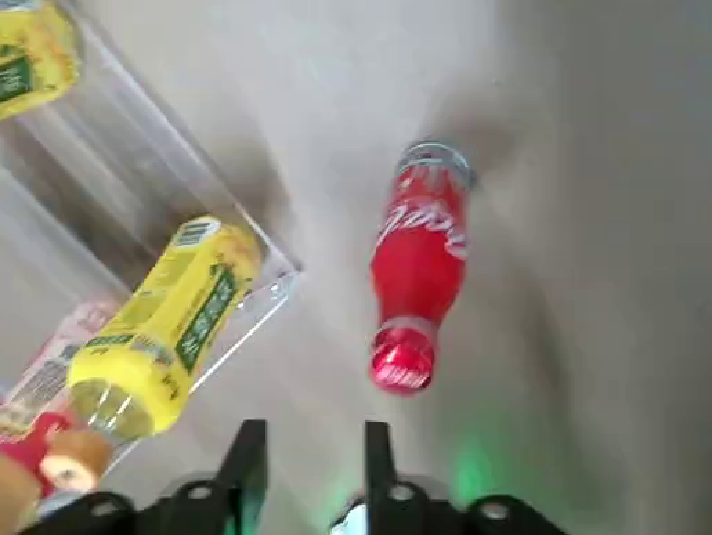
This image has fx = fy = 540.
- Could you estimate how far the surface at x=198, y=451 is from the camera? No need to be exact.
- about 0.64 meters
- From where the camera sits, does the surface at x=338, y=237 lie nearer than the surface at x=563, y=454?
- yes
- Give the depth of the surface at x=281, y=389 relative to the camera. No need to be exact.
- about 0.54 meters
- I'm wondering how far the surface at x=338, y=237 is from the surface at x=281, y=389. No need to be exact.
- about 0.20 meters
- Please tell me the depth of the surface at x=535, y=382 as seen from the camera. No need to be exact.
- about 0.47 meters
